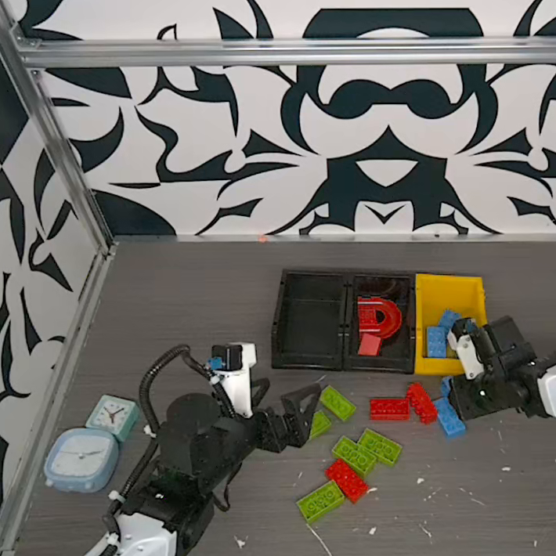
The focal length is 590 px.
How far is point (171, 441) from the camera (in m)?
0.617
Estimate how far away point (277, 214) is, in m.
1.239
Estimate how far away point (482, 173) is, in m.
1.174
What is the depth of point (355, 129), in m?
1.092
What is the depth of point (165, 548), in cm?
58.5
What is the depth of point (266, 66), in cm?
100.2
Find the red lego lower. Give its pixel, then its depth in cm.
(354, 487), 88.8 cm
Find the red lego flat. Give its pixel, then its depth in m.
(382, 409), 0.979 m
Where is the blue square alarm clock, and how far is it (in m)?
(77, 460), 0.898 m
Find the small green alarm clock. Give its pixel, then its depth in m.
(119, 416), 0.955 m
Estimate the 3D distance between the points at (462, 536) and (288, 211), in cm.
71.4
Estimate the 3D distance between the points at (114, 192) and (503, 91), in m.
0.783
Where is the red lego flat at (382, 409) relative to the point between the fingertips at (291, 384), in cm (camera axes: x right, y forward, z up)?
13.3, 14.9, -6.1
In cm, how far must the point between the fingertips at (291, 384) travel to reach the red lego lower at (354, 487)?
19.2
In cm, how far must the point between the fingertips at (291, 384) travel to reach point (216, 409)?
19.1
